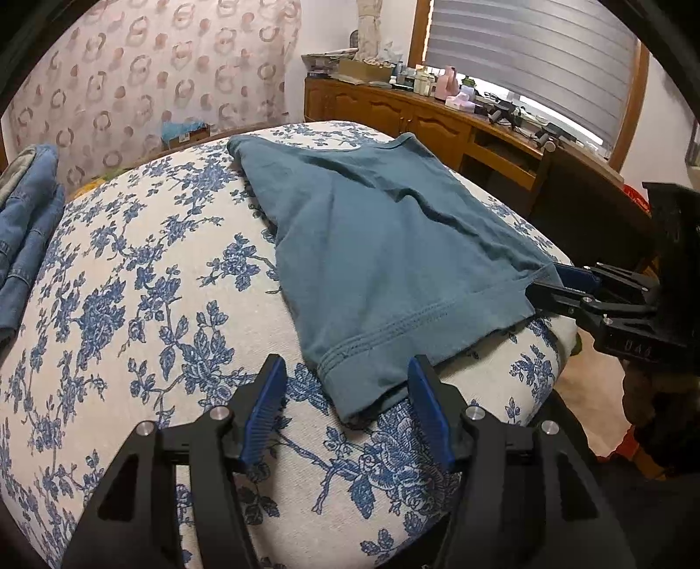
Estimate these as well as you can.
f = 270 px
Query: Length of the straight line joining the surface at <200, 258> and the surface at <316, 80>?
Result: 2.15 meters.
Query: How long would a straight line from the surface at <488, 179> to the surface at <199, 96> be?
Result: 1.97 meters.
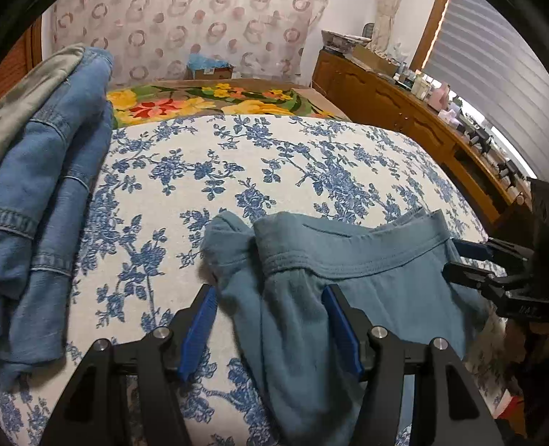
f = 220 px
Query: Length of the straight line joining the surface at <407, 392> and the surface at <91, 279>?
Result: 0.22 meters.
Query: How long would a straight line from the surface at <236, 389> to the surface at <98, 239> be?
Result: 0.14 meters.
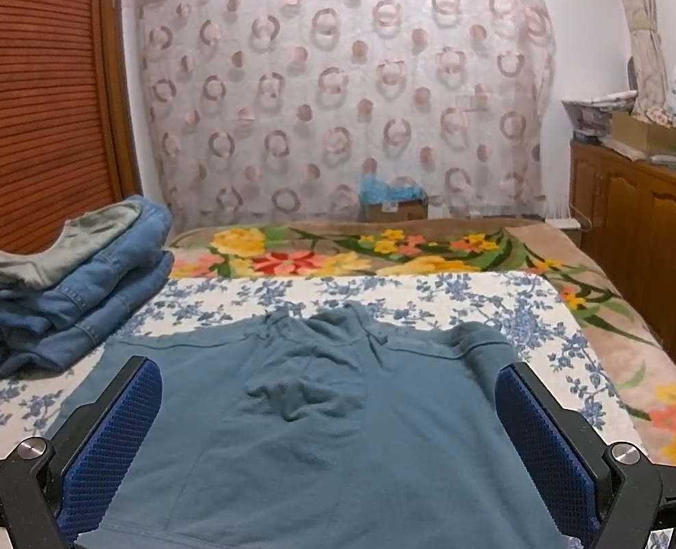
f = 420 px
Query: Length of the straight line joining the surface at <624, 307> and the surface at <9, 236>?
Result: 1.56 meters.
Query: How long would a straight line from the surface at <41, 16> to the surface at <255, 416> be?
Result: 1.28 meters.
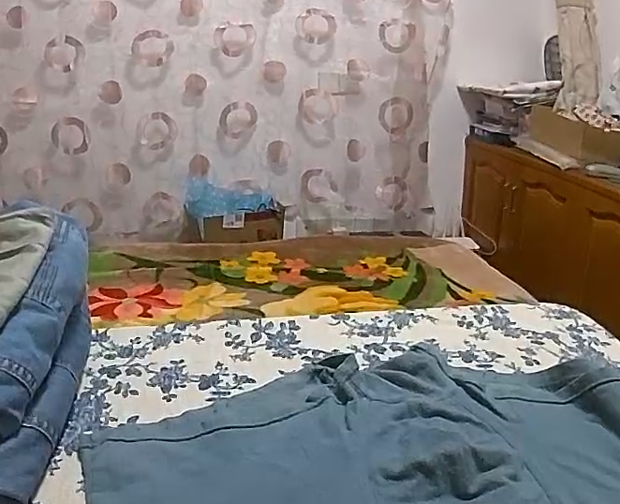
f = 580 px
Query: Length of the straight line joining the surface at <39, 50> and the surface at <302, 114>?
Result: 1.02 meters.
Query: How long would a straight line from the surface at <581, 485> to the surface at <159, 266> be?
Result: 1.23 meters.
